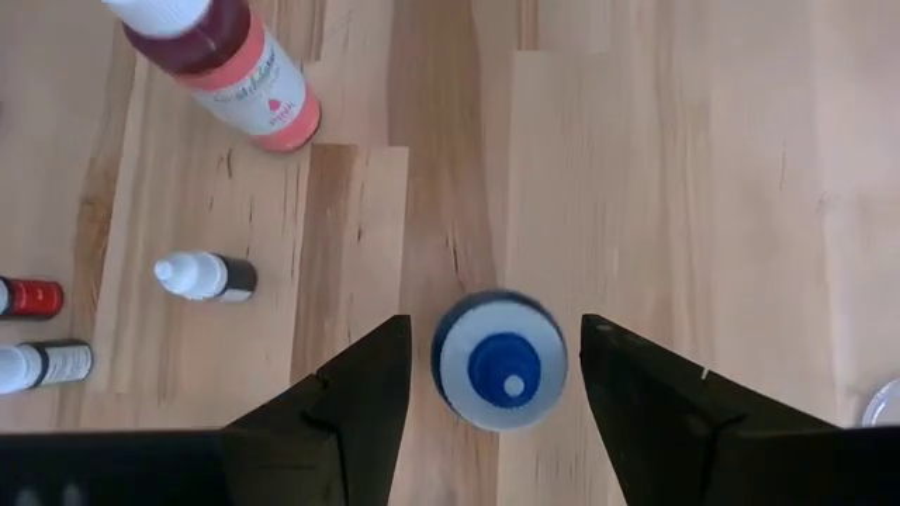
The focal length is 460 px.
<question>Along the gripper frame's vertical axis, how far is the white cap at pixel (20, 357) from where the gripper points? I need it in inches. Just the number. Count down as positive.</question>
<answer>1.5</answer>
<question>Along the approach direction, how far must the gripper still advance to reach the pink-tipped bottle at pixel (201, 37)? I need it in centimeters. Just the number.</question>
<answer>4.5</answer>
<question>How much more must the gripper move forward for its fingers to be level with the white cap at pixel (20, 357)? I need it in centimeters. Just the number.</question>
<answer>4.6</answer>
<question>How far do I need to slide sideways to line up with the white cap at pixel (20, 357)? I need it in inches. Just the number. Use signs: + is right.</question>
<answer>-6.7</answer>
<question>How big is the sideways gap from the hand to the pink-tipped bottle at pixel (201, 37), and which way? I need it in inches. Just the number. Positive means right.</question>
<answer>-3.3</answer>
